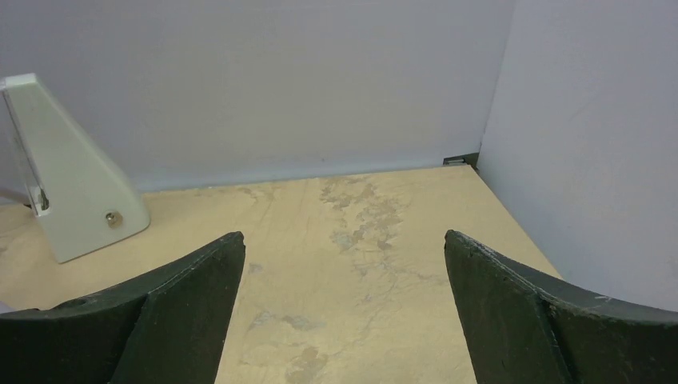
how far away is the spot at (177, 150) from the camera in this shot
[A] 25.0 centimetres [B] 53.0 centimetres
B
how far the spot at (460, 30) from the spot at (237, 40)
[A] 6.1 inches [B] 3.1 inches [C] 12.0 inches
C
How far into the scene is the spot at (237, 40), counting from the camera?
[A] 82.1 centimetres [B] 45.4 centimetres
B
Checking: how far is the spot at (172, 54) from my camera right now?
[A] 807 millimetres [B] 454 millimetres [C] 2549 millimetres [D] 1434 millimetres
B
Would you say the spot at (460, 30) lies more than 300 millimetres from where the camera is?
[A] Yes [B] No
A
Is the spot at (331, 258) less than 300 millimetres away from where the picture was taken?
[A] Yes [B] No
B
